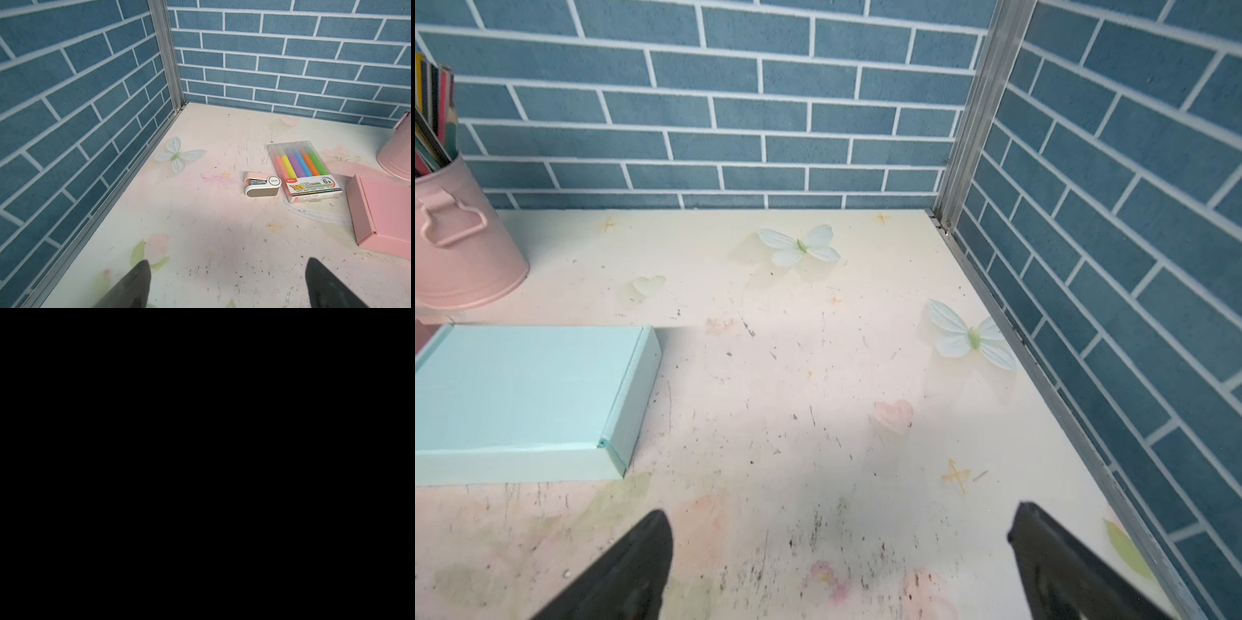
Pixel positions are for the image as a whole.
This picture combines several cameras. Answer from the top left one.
Would the hand remain short of the stapler at pixel <262, 186> following a 4 in forward move along its axis? Answer in JSON. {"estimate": true}
right of the claw: the stapler at pixel <262, 186>? Answer in JSON. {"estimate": true}
State the lateral offset of the highlighter pack at pixel <305, 171> with respect to the gripper tips. [inches] A rough figure will do. Answer in JSON. Positive means right. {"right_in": 6}
How far must I push the gripper forward so the fingertips line up with the highlighter pack at pixel <305, 171>, in inches? A rough figure will do. Answer in JSON. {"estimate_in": 10}
